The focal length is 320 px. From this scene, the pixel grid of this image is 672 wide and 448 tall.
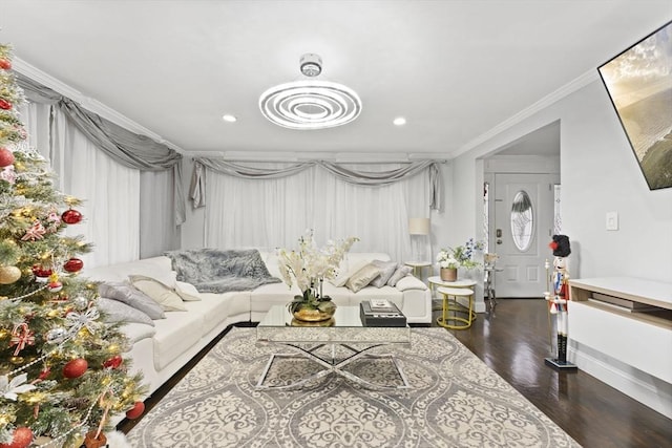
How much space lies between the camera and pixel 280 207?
5.22 m

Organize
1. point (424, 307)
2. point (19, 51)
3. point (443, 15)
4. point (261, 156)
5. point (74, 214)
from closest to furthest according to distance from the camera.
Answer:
point (74, 214) → point (443, 15) → point (19, 51) → point (424, 307) → point (261, 156)

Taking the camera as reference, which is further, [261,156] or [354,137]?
[261,156]

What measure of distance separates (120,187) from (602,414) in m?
4.84

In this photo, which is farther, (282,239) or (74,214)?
(282,239)

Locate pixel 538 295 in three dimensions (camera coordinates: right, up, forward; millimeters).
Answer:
(3383, -1195, 5379)

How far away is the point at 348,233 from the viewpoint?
17.3ft

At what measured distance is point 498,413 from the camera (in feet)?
6.66

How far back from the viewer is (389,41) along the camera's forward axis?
6.95 feet

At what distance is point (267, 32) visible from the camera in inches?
79.6

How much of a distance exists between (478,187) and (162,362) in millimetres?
4275

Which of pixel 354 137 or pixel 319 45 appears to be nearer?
pixel 319 45

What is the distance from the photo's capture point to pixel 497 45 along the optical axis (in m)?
2.18

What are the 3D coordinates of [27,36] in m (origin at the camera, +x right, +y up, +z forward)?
(-2.00, 1.22, 2.09)

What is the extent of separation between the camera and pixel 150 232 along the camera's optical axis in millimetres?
4301

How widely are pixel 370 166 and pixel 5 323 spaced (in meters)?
4.83

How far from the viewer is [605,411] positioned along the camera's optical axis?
2082 mm

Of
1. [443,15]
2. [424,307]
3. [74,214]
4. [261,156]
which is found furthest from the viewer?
[261,156]

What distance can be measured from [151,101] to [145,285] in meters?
1.79

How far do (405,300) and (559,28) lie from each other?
2838 mm

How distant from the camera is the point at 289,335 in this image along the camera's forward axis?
7.77 feet

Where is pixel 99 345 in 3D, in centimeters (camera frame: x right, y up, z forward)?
(-94, -48, 128)

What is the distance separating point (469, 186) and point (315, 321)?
335cm
